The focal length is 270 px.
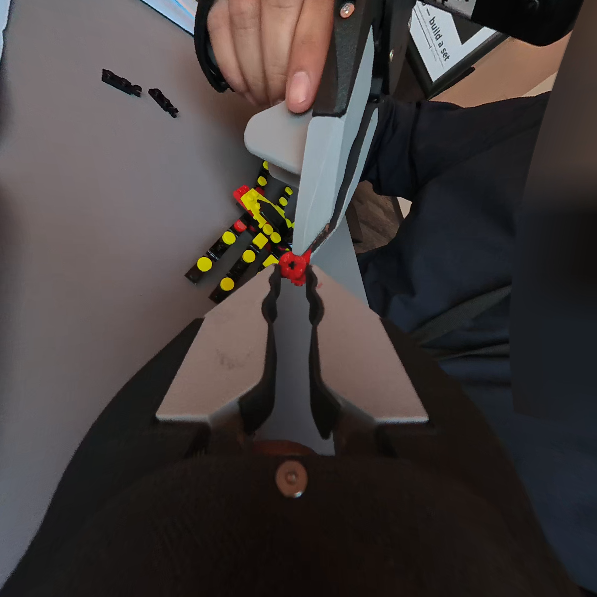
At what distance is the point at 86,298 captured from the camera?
0.386 ft

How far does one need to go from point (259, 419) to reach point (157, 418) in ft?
0.09

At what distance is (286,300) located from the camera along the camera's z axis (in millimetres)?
204

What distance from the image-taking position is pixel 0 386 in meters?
0.09

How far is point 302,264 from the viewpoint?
0.14m

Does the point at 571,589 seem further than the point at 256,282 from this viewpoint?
No

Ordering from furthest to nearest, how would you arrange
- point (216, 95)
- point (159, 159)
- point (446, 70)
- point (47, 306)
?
point (446, 70) > point (216, 95) > point (159, 159) > point (47, 306)

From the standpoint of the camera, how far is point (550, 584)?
0.04 meters

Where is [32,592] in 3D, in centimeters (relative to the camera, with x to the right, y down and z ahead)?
(-4.0, 4.4, 4.1)

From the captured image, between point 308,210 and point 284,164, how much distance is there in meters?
0.03

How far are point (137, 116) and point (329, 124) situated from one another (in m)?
0.14

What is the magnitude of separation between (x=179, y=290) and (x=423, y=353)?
12.6 centimetres

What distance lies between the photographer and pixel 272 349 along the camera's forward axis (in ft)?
0.28

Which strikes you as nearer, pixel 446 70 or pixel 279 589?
pixel 279 589

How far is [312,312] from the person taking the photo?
0.359 ft

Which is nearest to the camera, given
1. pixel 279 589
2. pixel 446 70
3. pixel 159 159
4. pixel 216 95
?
pixel 279 589

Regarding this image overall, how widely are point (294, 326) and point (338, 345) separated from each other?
114 millimetres

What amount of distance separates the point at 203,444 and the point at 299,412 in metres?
0.12

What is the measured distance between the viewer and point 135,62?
0.628ft

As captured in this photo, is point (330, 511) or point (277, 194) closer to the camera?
point (330, 511)

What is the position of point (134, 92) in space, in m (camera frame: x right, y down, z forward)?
(-0.112, -0.140, 0.177)

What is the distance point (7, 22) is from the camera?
5.47 inches

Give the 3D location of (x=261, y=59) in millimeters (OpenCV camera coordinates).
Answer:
(-21, -133, 145)
